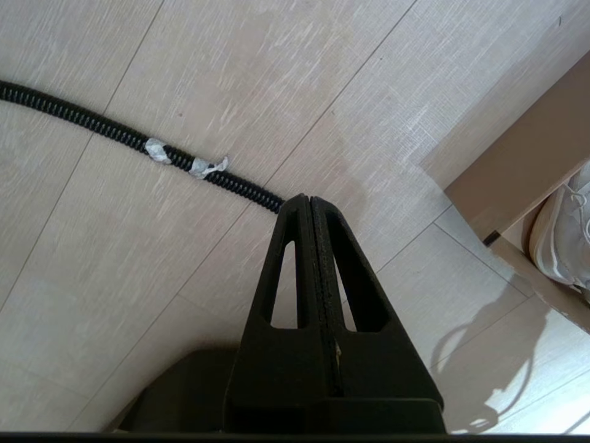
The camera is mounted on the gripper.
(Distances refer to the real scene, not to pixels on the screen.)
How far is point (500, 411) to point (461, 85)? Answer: Straight line: 20.9 inches.
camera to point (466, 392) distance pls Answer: Depth: 25.8 inches.
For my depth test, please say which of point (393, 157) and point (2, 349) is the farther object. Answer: Point (2, 349), it's more distant.
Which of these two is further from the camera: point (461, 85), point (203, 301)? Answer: Point (203, 301) sits farther back.
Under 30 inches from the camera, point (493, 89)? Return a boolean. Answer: True
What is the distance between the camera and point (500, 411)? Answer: 26.4 inches.
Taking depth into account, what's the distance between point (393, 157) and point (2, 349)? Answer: I get 27.4 inches.
